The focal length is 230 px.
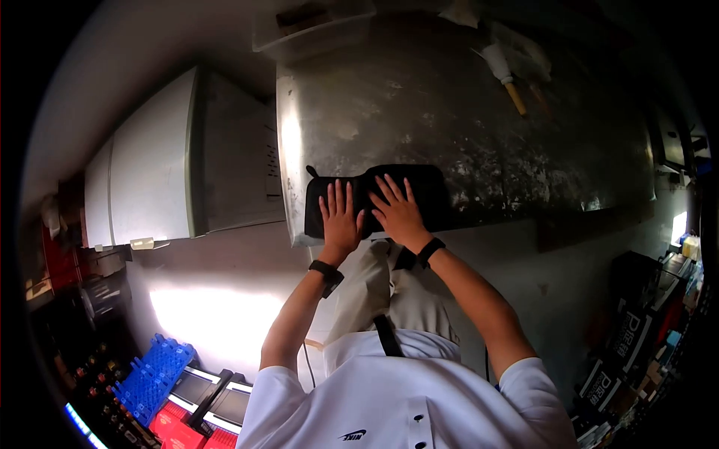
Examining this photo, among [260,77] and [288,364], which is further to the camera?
[260,77]

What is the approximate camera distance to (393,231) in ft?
1.657

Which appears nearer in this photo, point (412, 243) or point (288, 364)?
point (288, 364)

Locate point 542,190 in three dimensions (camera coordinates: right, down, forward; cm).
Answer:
(49.3, -11.1, 50.9)

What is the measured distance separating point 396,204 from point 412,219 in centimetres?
5.5

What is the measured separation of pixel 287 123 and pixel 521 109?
64.9cm

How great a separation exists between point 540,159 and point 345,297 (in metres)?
0.689

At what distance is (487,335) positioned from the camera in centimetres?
29.8

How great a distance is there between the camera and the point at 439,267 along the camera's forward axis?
0.418 meters

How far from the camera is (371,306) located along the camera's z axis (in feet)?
1.958

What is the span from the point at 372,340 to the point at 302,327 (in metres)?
0.184

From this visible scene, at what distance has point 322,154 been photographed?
1.749 feet

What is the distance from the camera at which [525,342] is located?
9.80 inches

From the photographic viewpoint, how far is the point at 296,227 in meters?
0.556

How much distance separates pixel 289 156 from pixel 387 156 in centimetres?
24.5

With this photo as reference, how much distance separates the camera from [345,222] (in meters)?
0.516

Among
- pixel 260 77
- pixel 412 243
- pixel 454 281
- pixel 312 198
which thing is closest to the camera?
pixel 454 281

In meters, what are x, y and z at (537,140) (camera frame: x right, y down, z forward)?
(0.484, -0.256, 0.490)

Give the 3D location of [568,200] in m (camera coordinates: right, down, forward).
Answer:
(0.621, -0.091, 0.512)

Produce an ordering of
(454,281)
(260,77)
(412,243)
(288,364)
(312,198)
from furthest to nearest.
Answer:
(260,77) > (312,198) > (412,243) > (454,281) > (288,364)

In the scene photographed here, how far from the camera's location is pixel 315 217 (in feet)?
1.786

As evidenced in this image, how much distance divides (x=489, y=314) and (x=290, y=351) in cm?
32.8
